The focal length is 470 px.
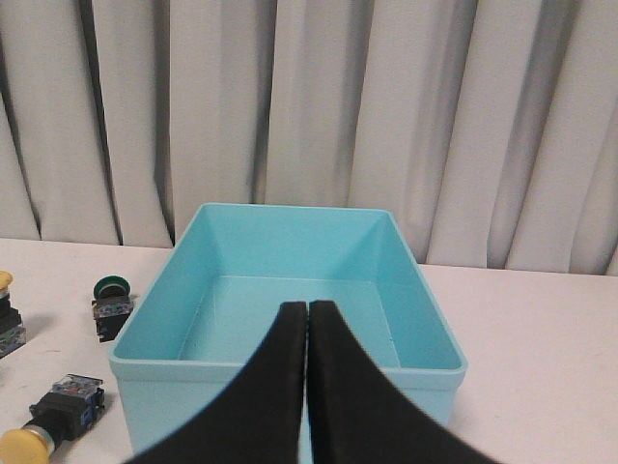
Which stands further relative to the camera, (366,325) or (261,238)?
(261,238)

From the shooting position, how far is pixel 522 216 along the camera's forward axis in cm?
66.4

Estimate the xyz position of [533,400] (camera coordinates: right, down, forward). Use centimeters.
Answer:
(21.0, 16.6, 44.3)

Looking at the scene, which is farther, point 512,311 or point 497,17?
point 512,311

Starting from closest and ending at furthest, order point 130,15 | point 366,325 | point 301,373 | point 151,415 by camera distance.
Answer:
point 301,373 < point 151,415 < point 366,325 < point 130,15

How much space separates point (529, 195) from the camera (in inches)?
25.43

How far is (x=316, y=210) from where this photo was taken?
23.50 inches

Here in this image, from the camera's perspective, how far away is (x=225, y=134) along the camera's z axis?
2.020 feet

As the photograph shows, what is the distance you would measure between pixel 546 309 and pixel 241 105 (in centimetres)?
46.2

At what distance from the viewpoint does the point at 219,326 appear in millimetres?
512

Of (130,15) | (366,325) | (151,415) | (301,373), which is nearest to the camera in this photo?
(301,373)

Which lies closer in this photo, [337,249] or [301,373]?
[301,373]

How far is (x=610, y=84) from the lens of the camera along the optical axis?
1.864 ft

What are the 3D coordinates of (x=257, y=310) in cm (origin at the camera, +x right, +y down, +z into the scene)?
(-5.6, 10.3, 54.4)

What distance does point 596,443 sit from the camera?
402 millimetres

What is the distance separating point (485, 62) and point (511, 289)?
0.30 metres

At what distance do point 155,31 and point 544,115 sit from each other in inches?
19.84

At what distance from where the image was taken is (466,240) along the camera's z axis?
0.68m

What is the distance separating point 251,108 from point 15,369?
38.2 centimetres

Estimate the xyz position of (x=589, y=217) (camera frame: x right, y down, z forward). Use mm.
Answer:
(396, -4, 671)

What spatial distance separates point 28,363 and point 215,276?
0.738ft

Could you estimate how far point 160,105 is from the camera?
2.084 feet

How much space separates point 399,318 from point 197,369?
9.47 inches
